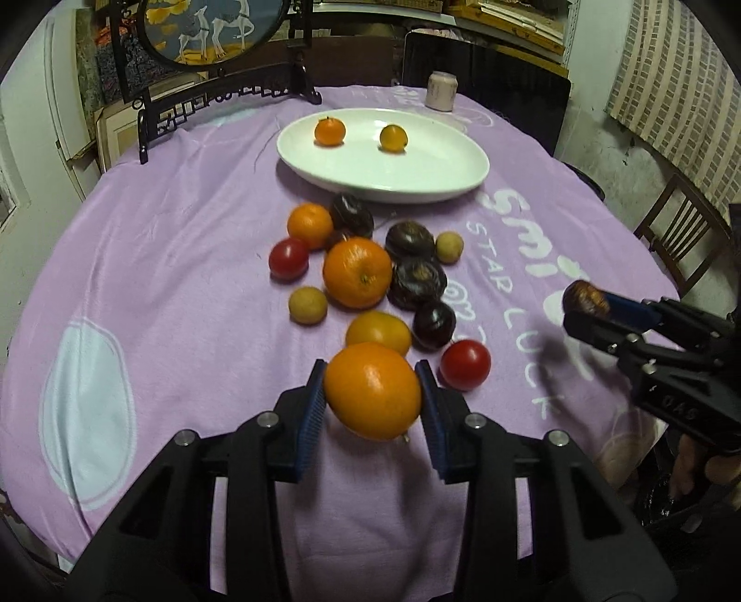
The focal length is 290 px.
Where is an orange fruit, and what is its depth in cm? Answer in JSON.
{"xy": [371, 387], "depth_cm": 9.8}
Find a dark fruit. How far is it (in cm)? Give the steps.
Pixel: (433, 324)
Endpoints: (425, 348), (442, 302)
Span in the image = sqrt((442 - 425)**2 + (348 - 302)**2) = 49 px
Real span ~ 3.1 cm
Depth = focal length * real span / span in the image = 290 * 3.1 / 49 = 18.3 cm
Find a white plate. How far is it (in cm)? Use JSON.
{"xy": [441, 164], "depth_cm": 33.1}
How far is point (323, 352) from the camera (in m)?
0.17
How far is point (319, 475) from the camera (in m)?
0.12
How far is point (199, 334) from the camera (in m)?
0.17
